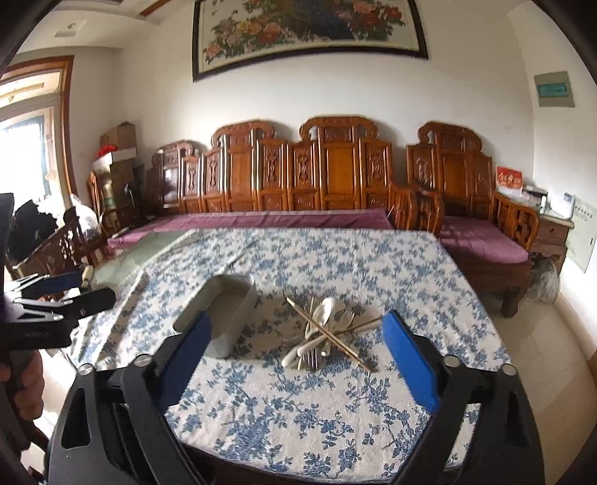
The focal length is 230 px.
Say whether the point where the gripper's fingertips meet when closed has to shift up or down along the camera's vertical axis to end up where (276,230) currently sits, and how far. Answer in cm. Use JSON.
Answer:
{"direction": "up", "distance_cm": 12.4}

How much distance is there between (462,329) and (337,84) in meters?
1.58

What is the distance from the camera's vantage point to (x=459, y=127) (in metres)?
1.12

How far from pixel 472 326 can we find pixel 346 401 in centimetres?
32.2

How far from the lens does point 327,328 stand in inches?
16.96

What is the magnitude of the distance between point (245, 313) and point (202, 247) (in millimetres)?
478

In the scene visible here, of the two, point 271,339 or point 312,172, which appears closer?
point 271,339

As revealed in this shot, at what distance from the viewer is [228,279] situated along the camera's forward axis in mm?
548

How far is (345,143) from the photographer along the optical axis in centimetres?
137.0

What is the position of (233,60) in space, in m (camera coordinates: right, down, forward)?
(-0.488, -1.472, 1.264)

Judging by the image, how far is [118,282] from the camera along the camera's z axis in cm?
62.5

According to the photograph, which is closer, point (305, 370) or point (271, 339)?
point (305, 370)

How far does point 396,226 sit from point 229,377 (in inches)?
44.29

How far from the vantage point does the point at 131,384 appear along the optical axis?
0.06m

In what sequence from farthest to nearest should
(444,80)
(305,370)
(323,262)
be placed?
(444,80)
(323,262)
(305,370)

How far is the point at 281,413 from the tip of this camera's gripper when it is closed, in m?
0.25

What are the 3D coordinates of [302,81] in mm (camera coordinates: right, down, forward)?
(37, -1194, 1288)

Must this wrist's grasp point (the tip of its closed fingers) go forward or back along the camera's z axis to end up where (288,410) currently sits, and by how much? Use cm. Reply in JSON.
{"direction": "forward", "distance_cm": 15.3}

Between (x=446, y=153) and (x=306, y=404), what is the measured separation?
1.62 meters

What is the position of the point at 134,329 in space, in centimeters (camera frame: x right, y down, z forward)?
(-39.5, 18.9, 43.1)

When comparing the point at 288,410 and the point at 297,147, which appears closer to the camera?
the point at 288,410

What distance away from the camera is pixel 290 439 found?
0.781 ft

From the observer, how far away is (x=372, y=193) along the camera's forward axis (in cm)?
140.4

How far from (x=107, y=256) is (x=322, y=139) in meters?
1.93

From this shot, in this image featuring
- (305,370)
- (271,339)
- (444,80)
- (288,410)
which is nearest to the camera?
(288,410)

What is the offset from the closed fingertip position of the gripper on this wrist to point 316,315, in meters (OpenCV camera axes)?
(0.037, 0.090, 0.315)

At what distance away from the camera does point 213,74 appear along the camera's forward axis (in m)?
1.33
